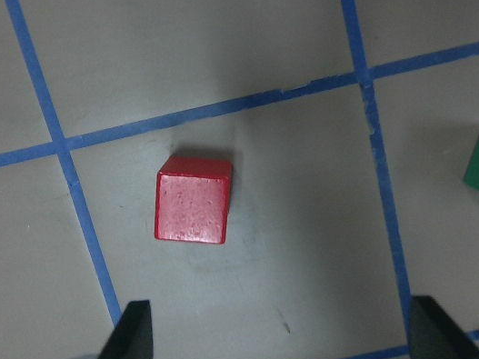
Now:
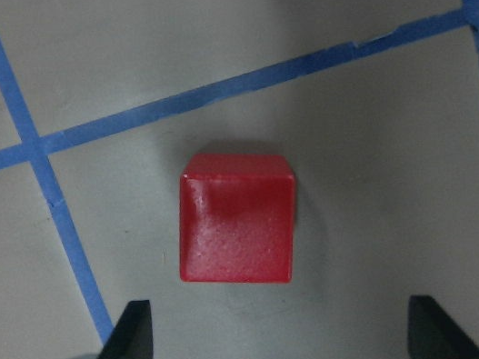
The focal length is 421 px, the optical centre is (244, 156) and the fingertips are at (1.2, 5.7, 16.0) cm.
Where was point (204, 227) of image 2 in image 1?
[171, 206]
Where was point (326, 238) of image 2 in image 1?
[259, 219]
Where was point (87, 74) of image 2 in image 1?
[100, 98]
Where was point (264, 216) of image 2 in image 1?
[209, 201]
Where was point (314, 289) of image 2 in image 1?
[249, 254]
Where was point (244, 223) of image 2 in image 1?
[196, 205]
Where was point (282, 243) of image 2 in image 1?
[220, 219]
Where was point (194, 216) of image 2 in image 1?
[165, 199]
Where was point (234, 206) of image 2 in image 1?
[191, 194]
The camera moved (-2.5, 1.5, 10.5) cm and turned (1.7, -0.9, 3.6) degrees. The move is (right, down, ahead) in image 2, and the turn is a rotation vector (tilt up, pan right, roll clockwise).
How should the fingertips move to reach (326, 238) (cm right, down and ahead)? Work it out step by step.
In image 1: (259, 219)
Lens distortion: small
With the camera's turn undone = (259, 219) rotated by (-1.7, 0.9, -3.6) degrees = (270, 231)
Shift in x = 270 - 326 = -56 px
Pixels from centre = 270 - 244 = 26 px
Depth = (focal length × move right - pixels from centre × move ahead) / shift = (421 × (-2.5) - 26 × 10.5) / (-56) = (-1052.5 - 273) / (-56) = -1325.5 / (-56) = 23.7 cm
Right of the camera = (x - centre x) × depth / focal length = (326 - 244) × 23.7 / 421 = 4.6 cm
Down from the camera = (y - centre y) × depth / focal length = (238 - 156) × 23.7 / 421 = 4.6 cm
From the fingertips = (right, down, depth) - fingertips = (4.6, 4.6, 23.7) - (1.2, 5.7, 16.0) = (3.4, -1.1, 7.7) cm
Between the fingers? no
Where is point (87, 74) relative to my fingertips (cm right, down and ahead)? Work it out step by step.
In image 1: (100, 98)
Lens distortion: small
With the camera's turn undone = (100, 98) rotated by (-1.7, 0.9, -3.6) degrees = (105, 120)
Shift in y = 120 - 74 = 46 px
Pixels from centre = 120 - 156 = -36 px
Depth = (focal length × move down - pixels from centre × move ahead) / shift = (421 × 1.5 - (-36) × 10.5) / 46 = (631.5 - (-378)) / 46 = 1009.5 / 46 = 21.9 cm
Right of the camera = (x - centre x) × depth / focal length = (87 - 244) × 21.9 / 421 = -8.2 cm
Down from the camera = (y - centre y) × depth / focal length = (74 - 156) × 21.9 / 421 = -4.3 cm
From the fingertips = (right, down, depth) - fingertips = (-8.2, -4.3, 21.9) - (1.2, 5.7, 16.0) = (-9.4, -10.0, 5.9) cm
Between the fingers? no
